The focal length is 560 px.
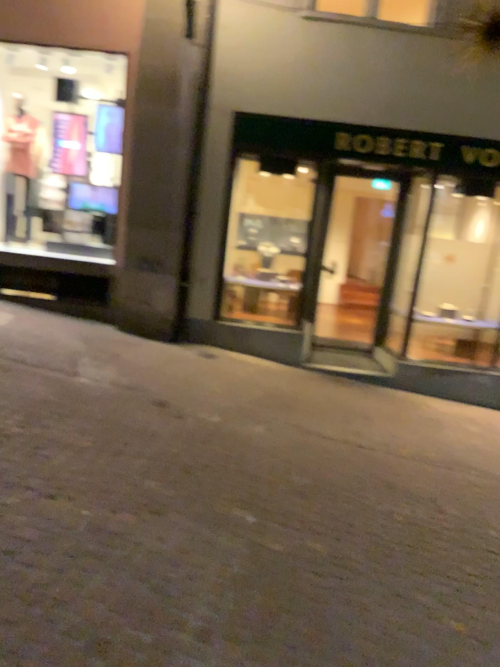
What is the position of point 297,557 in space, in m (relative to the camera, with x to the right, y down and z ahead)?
(0.23, 1.10, 2.66)

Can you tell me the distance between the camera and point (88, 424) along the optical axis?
372cm

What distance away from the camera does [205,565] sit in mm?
2396

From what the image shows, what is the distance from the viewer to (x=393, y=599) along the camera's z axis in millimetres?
2518

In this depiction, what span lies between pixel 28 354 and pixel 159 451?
199 cm

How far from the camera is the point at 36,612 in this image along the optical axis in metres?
1.87

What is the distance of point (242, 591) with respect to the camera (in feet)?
7.47

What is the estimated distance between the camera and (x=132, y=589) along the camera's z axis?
6.96 feet

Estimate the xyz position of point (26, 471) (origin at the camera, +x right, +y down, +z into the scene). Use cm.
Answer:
(-114, 74, 286)

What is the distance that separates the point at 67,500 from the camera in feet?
8.73

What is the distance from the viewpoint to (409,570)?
2809 mm

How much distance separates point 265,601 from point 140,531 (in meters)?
0.65

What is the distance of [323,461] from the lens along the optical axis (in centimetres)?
407

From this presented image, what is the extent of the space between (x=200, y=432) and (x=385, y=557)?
1680mm

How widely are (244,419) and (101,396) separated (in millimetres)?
1183

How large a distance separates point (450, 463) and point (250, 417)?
5.61 feet

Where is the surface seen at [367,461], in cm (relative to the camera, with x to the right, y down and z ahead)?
(90, 103, 428)
